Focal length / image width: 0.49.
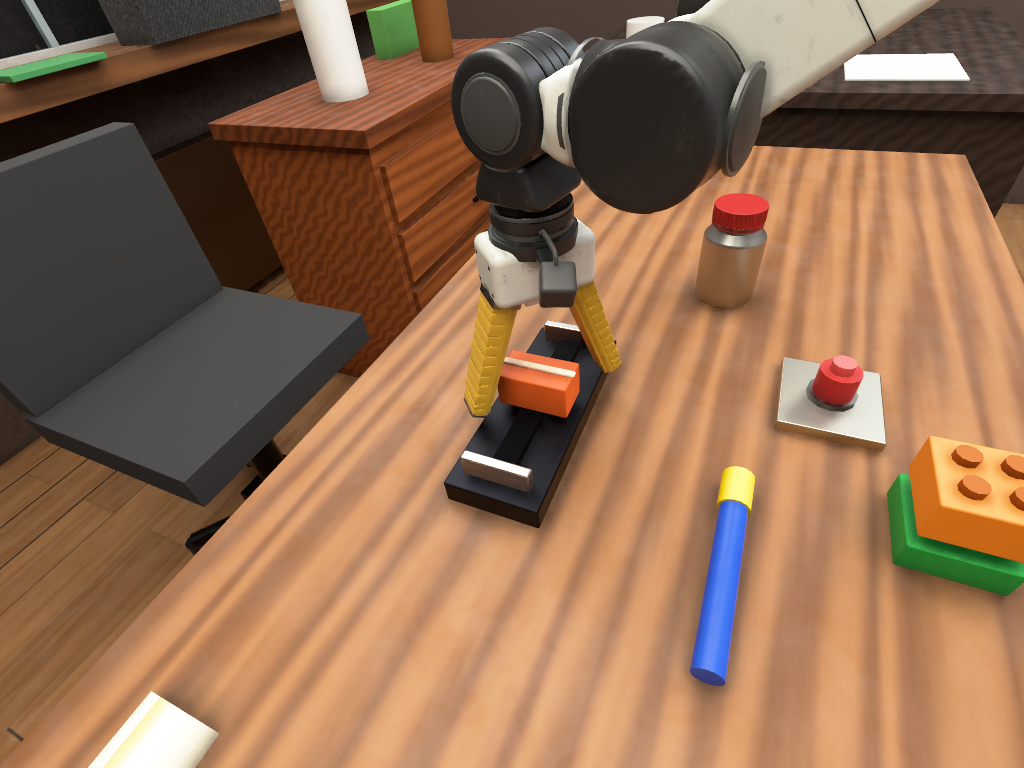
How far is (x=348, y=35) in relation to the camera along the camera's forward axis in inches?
49.23

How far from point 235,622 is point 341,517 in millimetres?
111

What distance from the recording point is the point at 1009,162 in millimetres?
1298

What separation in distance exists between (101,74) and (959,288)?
6.333 ft

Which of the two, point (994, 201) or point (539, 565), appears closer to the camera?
point (539, 565)

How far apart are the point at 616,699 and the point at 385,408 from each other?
1.173 ft

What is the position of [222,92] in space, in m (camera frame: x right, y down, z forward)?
(-1.133, -1.141, 2.040)

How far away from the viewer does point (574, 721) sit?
33.7 cm

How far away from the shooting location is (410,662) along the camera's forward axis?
1.225 ft

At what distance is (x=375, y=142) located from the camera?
3.778 feet

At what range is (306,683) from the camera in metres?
0.370

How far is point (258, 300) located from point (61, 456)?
3.358 ft

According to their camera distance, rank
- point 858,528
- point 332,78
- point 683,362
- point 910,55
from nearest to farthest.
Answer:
point 858,528
point 683,362
point 332,78
point 910,55

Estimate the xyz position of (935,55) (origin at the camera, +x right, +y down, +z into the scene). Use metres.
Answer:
(1.184, -0.918, 1.457)

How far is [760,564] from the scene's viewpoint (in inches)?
15.84

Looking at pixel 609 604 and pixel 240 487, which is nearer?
pixel 609 604

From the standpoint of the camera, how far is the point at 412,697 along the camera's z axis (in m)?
0.357

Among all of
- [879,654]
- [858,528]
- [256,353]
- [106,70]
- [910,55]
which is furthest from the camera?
[910,55]

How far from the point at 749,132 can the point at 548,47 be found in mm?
132

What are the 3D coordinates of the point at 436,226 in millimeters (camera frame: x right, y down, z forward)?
(-210, -438, 1449)

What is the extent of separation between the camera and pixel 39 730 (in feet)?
1.192

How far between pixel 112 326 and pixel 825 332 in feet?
4.150

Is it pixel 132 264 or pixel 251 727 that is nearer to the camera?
pixel 251 727
